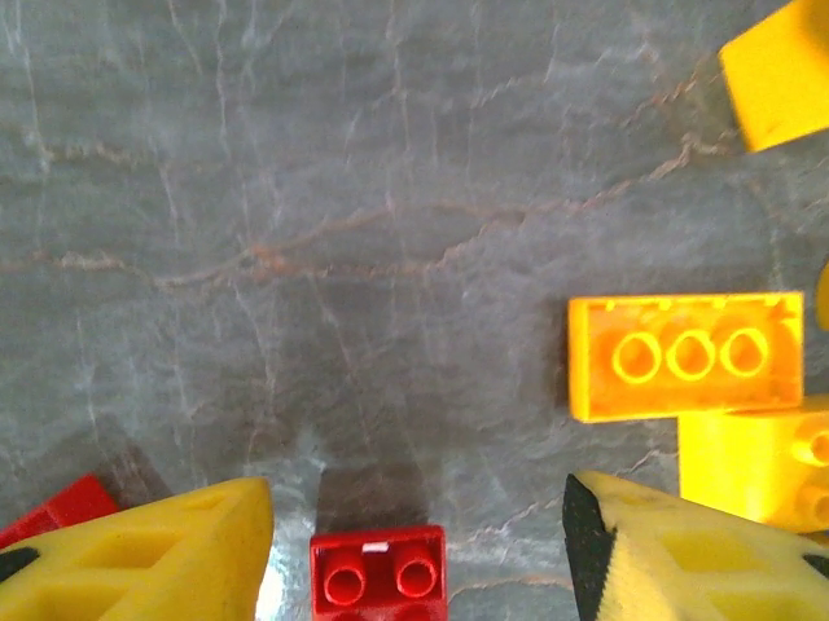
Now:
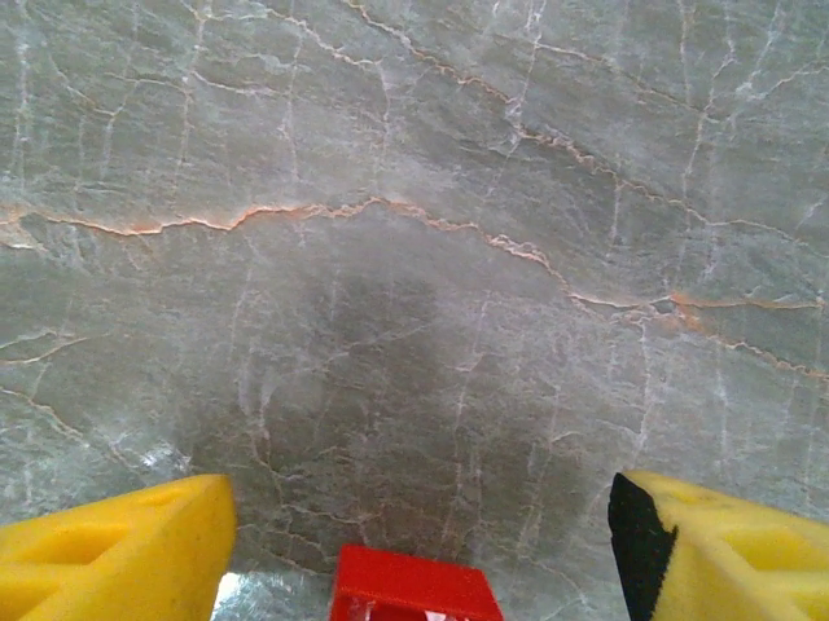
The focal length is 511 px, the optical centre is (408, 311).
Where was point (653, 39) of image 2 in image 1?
[143, 21]
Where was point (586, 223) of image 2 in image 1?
[145, 216]
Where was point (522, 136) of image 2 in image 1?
[51, 159]
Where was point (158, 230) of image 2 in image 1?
out of view
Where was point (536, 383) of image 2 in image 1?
[156, 373]
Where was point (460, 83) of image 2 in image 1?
out of view
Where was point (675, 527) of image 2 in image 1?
on the gripper
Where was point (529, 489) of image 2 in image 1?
[187, 464]
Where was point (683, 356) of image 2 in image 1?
[282, 299]
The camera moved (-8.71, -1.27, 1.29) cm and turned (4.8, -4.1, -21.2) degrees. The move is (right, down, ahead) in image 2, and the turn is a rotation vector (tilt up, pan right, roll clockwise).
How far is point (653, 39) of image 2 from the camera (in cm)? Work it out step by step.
Same point in image 1: (143, 21)
Lens distortion: small
With the camera's turn undone = (143, 21) rotated by (-4.8, 4.1, 21.2) degrees = (303, 18)
Parallax in x = 303 - 653 = -350 px
Pixels from centre = 303 - 408 = -105 px
Depth = (focal length * move right - pixels from centre * move ahead) / parallax = (511 * (-8.71) - (-105) * 1.29) / (-350) = (-4450.81 - (-135.45)) / (-350) = -4315.36 / (-350) = 12.3 cm
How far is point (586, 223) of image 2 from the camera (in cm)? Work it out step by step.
Same point in image 1: (145, 216)
Lens distortion: small
With the camera's turn undone = (145, 216) rotated by (-4.8, 4.1, 21.2) degrees = (235, 183)
Parallax in x = 235 - 586 = -351 px
Pixels from centre = 235 - 408 = -173 px
Depth = (focal length * move right - pixels from centre * move ahead) / parallax = (511 * (-8.71) - (-173) * 1.29) / (-351) = (-4450.81 - (-223.17)) / (-351) = -4227.64 / (-351) = 12.0 cm
